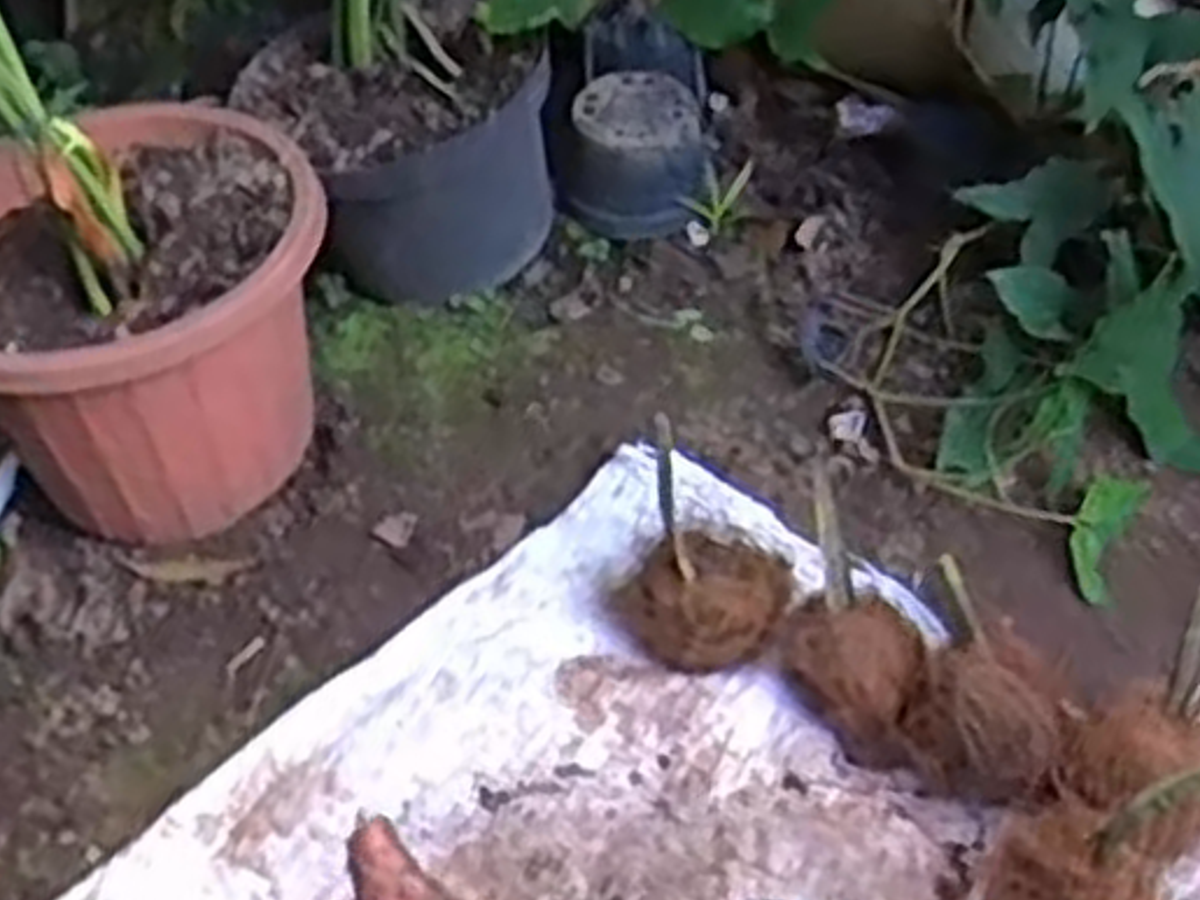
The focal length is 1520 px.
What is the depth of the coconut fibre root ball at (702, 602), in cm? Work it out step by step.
Opposite edges: (611, 600), (793, 600)
Actual size ≈ 12.2 cm
Size in the image = 793 − 611 = 182 px
Depth = focal length × actual size ÷ size in the image = 1520 × 12.2 ÷ 182 = 101.9 cm
